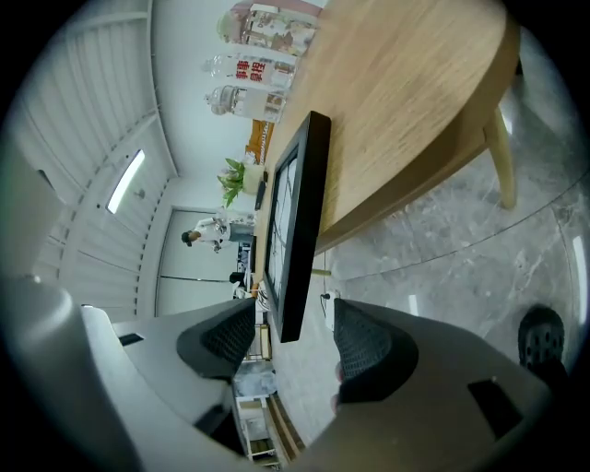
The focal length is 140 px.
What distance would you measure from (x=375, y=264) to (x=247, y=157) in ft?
10.793

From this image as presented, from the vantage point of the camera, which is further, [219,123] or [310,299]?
[219,123]

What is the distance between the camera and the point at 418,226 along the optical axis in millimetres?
357

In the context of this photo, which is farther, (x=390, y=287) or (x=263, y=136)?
(x=263, y=136)

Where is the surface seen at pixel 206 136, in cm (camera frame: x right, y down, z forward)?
(-197.1, -210.0, 239.0)

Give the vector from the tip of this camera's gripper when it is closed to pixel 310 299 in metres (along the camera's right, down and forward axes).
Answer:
(0.120, 0.467, 0.909)

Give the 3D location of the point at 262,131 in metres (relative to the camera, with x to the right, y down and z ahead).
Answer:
(-0.641, -1.938, 2.291)

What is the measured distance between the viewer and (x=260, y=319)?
255.4 cm

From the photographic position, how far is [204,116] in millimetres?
1978

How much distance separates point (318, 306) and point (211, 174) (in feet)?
13.523

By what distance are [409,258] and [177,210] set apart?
14.267 ft

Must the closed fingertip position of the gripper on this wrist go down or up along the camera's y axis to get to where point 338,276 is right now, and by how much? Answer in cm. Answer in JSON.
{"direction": "down", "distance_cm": 19.1}

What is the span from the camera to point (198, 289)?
2.558 meters

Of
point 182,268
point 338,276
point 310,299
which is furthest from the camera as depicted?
point 182,268

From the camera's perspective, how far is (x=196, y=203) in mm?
3070

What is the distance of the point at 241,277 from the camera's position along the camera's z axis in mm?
2767

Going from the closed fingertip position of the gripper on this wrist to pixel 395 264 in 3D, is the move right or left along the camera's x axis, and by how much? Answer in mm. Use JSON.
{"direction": "right", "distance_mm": 365}

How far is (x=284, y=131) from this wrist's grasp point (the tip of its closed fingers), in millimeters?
305

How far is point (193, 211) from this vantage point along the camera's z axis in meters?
3.113

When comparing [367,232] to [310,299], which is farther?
[310,299]

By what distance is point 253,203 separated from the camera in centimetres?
364.2

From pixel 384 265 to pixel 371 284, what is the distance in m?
0.108

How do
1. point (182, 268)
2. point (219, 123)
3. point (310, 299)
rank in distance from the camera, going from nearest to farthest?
point (310, 299) < point (219, 123) < point (182, 268)

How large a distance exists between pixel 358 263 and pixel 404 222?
28.4 cm

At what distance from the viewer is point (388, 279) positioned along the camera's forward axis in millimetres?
453

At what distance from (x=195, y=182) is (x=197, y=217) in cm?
104.7

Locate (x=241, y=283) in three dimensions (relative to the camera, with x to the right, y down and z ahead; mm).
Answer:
(-1150, 1080, 2723)
